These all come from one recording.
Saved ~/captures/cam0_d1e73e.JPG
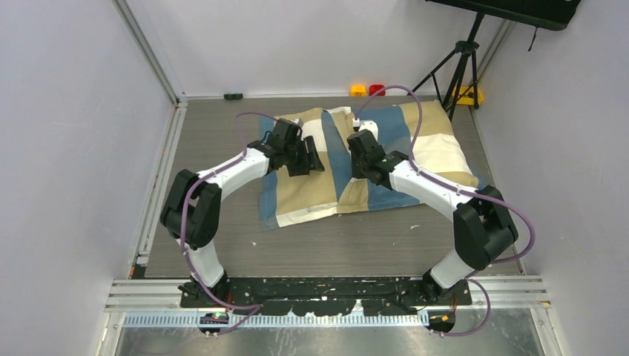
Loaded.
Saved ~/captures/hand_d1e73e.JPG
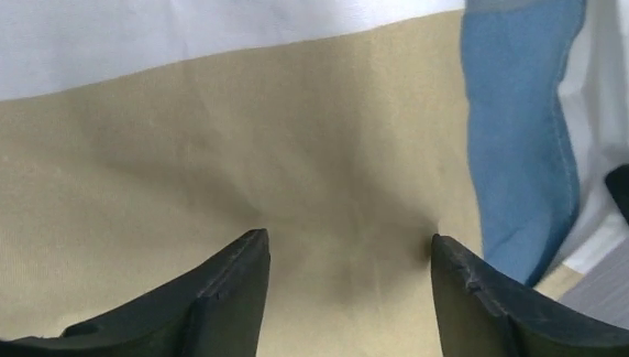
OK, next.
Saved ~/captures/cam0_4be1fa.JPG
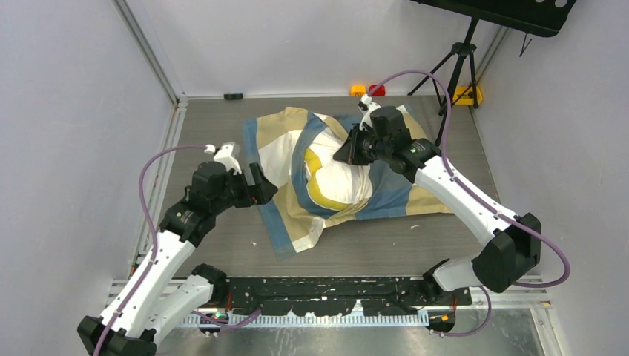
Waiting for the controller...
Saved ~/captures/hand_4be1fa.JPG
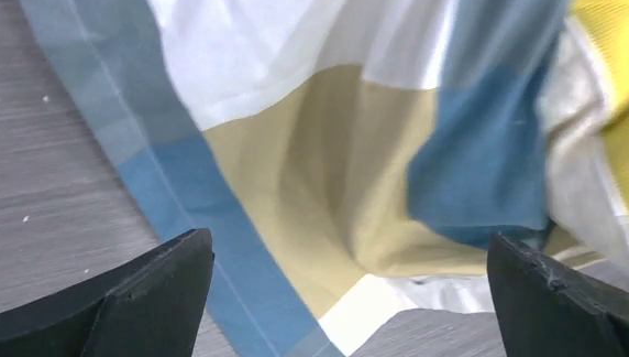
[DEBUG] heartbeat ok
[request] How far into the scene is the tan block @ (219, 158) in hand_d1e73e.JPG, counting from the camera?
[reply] Around 13.2 centimeters.
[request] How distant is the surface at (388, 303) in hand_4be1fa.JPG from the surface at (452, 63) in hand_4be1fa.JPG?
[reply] They're about 23.5 centimeters apart.
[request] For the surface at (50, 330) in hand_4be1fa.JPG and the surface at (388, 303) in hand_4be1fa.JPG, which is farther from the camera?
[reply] The surface at (388, 303) in hand_4be1fa.JPG, it's more distant.
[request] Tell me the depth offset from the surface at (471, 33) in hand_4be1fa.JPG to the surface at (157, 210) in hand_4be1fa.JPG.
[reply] About 12.0 centimeters further away.
